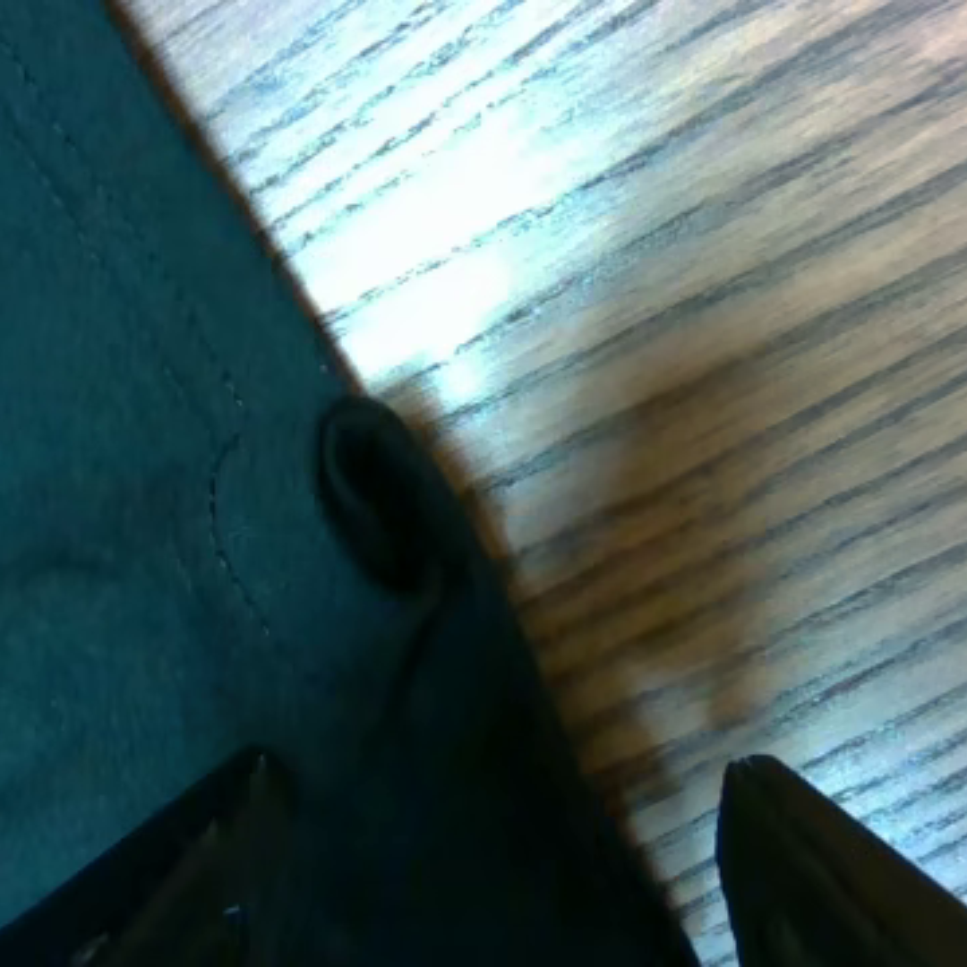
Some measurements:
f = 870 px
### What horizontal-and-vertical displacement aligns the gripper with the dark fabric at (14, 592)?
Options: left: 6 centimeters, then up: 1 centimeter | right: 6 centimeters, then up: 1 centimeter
left: 6 centimeters, then up: 1 centimeter

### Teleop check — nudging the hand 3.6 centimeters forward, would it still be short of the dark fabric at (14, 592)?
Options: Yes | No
No

